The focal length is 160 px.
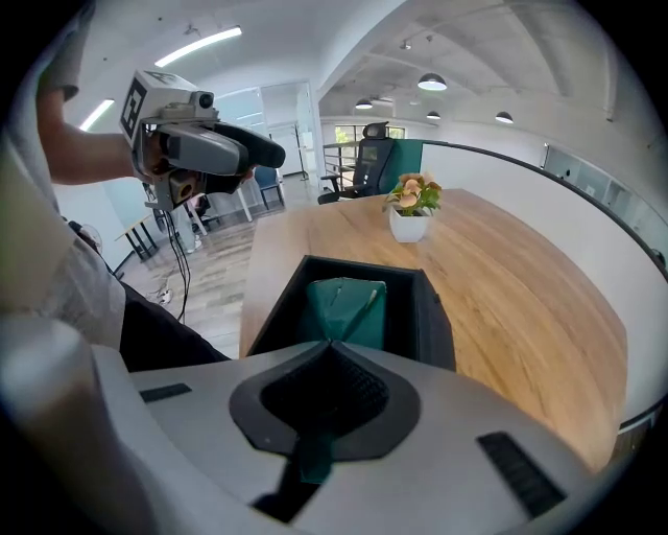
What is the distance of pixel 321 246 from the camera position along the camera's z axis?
353 mm

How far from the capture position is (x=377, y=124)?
116.7cm

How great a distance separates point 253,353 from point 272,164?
7.15 inches

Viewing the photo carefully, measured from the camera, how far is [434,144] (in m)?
0.732

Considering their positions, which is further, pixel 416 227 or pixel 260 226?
pixel 260 226

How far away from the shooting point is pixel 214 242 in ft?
6.957

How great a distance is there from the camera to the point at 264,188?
2.763 meters

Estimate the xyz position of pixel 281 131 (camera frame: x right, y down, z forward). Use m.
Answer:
(-1.524, -3.831, 3.580)

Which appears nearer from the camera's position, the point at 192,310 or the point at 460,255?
the point at 460,255

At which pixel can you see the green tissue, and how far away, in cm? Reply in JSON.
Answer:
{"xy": [347, 307], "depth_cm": 13.1}

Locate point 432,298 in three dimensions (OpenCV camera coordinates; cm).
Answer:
(9.0, 3.1, 12.9)

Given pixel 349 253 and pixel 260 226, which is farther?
pixel 260 226

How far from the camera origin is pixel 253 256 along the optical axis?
1.148 ft

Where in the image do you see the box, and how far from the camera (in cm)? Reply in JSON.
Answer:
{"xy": [429, 315], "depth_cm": 11.2}

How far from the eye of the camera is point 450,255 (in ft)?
0.973

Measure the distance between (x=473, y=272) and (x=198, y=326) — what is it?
1.706 meters

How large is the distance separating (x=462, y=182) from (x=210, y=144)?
1.063m

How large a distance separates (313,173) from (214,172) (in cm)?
454.4

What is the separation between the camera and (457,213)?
0.446 meters
